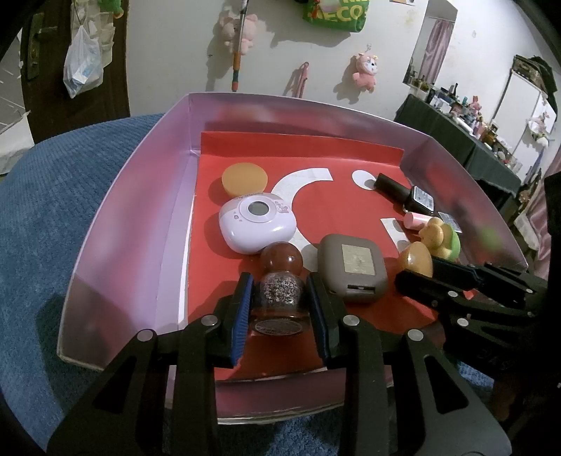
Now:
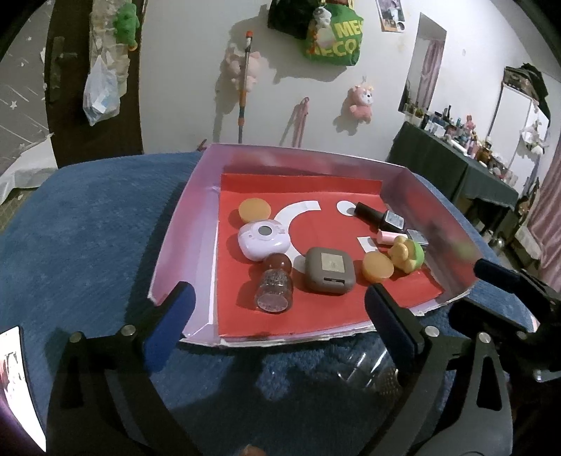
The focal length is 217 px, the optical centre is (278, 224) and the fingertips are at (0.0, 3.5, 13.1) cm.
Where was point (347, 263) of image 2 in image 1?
[377, 261]
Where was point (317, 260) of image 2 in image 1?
[336, 256]
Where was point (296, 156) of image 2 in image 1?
[300, 112]
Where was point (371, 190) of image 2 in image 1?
[391, 160]
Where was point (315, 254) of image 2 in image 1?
[333, 246]
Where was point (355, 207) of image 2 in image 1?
[375, 180]
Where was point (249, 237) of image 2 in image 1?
[235, 219]
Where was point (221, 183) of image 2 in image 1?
[201, 145]
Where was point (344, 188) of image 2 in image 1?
[360, 155]
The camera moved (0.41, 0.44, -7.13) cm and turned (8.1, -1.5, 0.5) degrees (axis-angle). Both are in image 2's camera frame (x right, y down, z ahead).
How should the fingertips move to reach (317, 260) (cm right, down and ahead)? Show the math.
Same point in image 1: (336, 256)
Lens distortion: small
Corrected for the turn = (336, 256) rotated by (-8.1, 1.5, -0.5) degrees = (345, 288)
Parallax in x = 345 - 317 = 28 px
Pixels from centre = 345 - 278 = 67 px
Depth = (focal length × move right - pixels from centre × move ahead) / parallax = (217 × 0.41 - 67 × (-7.13)) / 28 = (88.97 - (-477.71)) / 28 = 566.68 / 28 = 20.2 cm
Right of the camera = (x - centre x) × depth / focal length = (317 - 278) × 20.2 / 217 = 3.6 cm
Down from the camera = (y - centre y) × depth / focal length = (260 - 224) × 20.2 / 217 = 3.4 cm
Offset = (right, down, depth) - fingertips = (3.6, 3.4, 20.2) - (0.0, 3.5, 13.1) = (3.6, -0.1, 7.1) cm
Would closing now pinch that exact spot? no
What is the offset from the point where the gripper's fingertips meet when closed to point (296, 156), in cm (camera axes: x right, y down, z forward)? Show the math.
Same point in image 1: (300, 112)
Lens distortion: too large to triangulate
Estimated depth ≈ 28.5 cm
Right of the camera ≈ 2.5 cm
Down from the camera ≈ -9.1 cm
Offset = (right, down, depth) - fingertips = (2.5, -9.1, 28.5) - (0.0, 3.5, 13.1) = (2.5, -12.6, 15.4) cm
Would closing now pinch that exact spot? no
